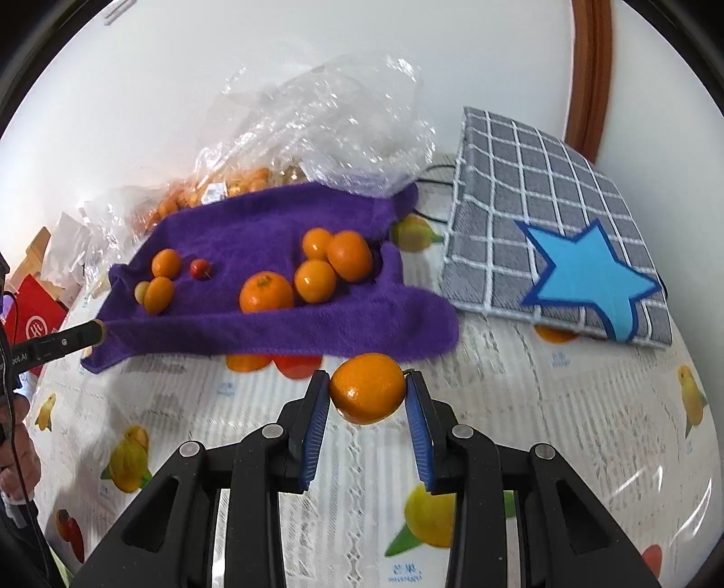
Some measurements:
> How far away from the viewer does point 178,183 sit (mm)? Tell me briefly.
Point 178,183 sits 415 mm from the camera.
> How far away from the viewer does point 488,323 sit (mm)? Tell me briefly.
Point 488,323 sits 193 mm from the camera.
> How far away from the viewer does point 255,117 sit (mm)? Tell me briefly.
Point 255,117 sits 350 mm from the camera.
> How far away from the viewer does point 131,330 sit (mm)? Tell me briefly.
Point 131,330 sits 192 mm from the camera.
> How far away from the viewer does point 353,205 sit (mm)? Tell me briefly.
Point 353,205 sits 295 mm from the camera.
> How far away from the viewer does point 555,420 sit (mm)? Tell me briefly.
Point 555,420 sits 140 mm from the camera.
